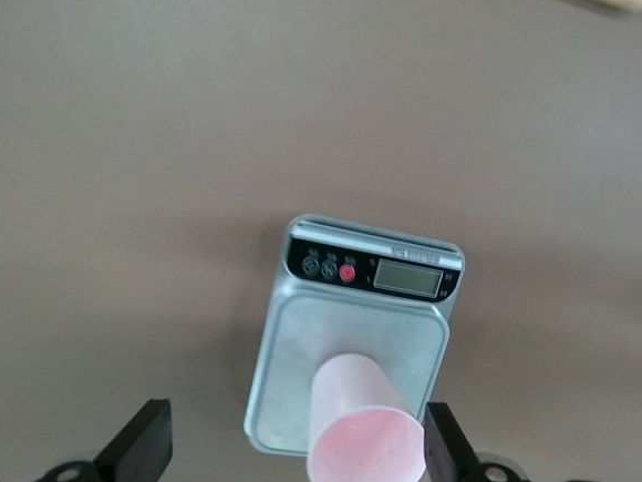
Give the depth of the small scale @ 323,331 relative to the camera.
Estimated at 33.2 centimetres.

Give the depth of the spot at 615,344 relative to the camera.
Estimated at 40.4 centimetres.

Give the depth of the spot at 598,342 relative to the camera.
Estimated at 40.1 centimetres.

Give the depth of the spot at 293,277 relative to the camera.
Estimated at 33.0 centimetres.

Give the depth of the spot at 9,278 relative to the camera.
Estimated at 32.3 centimetres.

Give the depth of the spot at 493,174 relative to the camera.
Estimated at 34.6 centimetres.

